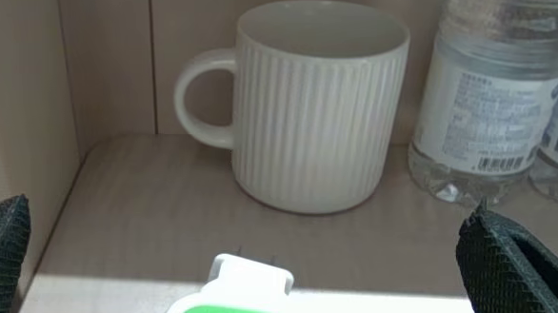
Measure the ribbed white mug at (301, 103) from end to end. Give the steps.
Actual size ≈ 12.3 cm
Edges: (178, 77), (393, 123)
Size in the image = sqrt((393 - 178)^2 + (123 - 77)^2) = 220 px
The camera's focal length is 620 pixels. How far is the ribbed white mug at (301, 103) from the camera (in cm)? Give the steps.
Distance from the camera = focal length * actual size / size in the image = 620 * 12.3 / 220 = 34.7 cm
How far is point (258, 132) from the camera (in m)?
0.348
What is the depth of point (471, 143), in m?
0.343
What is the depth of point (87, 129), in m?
0.420
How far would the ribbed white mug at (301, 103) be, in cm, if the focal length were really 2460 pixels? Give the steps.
Distance from the camera = focal length * actual size / size in the image = 2460 * 12.3 / 220 = 137.5 cm
